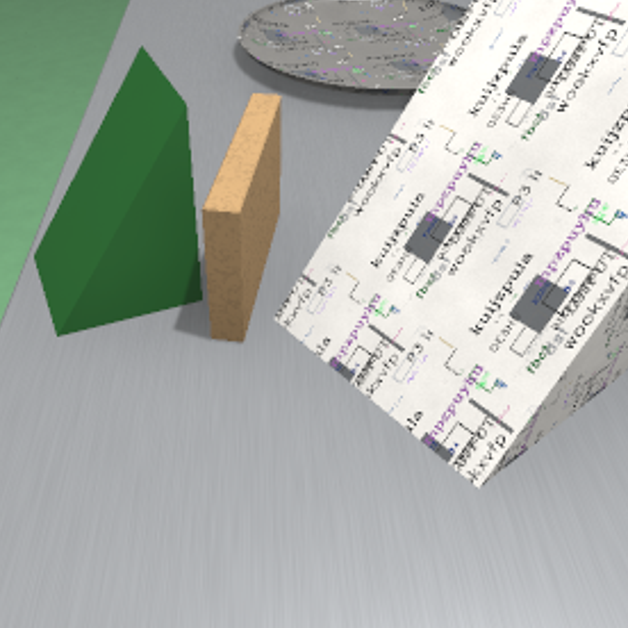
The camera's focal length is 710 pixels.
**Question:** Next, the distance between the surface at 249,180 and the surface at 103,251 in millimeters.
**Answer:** 64 mm.

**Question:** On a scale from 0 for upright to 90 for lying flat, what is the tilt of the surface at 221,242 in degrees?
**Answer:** 0 degrees.

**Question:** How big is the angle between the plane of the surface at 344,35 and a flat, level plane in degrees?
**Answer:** 0 degrees.

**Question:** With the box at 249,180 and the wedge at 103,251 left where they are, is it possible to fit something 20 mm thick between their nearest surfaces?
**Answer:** Nope.

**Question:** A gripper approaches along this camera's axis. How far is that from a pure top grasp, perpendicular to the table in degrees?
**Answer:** 50 degrees.

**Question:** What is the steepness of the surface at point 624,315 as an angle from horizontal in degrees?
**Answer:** 90 degrees.

